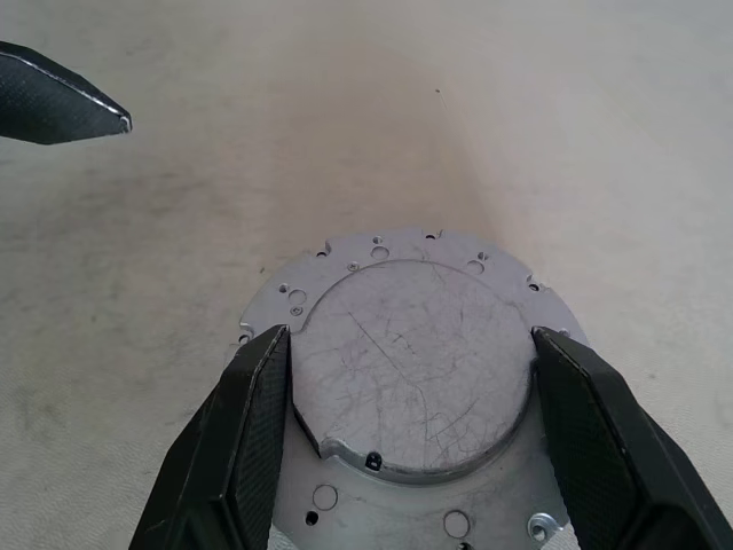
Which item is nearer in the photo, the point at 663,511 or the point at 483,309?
the point at 663,511

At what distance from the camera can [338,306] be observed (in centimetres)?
10.6

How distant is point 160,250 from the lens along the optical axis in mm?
174

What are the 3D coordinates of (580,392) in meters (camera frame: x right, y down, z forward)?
(0.038, 0.021, 0.078)

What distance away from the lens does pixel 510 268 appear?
0.12 meters

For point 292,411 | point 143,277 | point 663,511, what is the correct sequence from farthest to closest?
point 143,277, point 292,411, point 663,511

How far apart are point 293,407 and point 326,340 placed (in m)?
0.02

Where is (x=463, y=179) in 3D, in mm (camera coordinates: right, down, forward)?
(45, -41, 198)

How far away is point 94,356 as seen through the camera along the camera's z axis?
14.7 centimetres

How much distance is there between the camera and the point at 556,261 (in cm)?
17.2

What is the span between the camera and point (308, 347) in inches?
3.96

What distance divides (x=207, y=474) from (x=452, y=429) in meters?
0.05

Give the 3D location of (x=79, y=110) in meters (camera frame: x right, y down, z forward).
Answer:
(-0.083, -0.048, 0.132)

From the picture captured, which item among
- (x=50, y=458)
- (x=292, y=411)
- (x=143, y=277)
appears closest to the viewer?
(x=292, y=411)

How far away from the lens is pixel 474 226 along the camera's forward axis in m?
0.18

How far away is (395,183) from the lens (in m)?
0.20

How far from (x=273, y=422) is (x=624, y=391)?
61 millimetres

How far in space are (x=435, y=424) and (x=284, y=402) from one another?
0.03m

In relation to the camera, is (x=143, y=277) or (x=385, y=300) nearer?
(x=385, y=300)

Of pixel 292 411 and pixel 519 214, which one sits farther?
pixel 519 214

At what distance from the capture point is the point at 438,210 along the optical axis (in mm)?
188

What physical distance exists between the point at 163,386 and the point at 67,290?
57 mm

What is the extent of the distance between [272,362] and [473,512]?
1.84 inches
